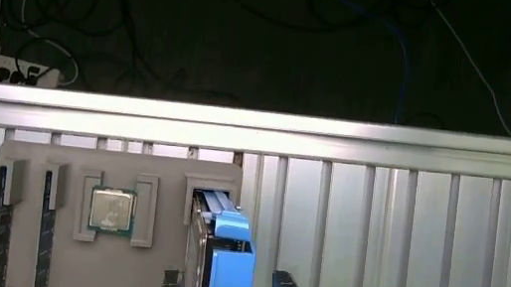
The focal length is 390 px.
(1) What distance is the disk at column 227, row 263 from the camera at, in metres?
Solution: 0.186 metres
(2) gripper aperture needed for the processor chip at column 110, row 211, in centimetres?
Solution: 3.4 centimetres
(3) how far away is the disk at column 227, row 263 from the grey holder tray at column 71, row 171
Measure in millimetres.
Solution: 192 millimetres
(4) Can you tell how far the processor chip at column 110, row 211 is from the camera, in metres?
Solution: 0.322 metres
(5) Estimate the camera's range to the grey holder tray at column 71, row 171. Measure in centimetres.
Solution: 32.9 centimetres
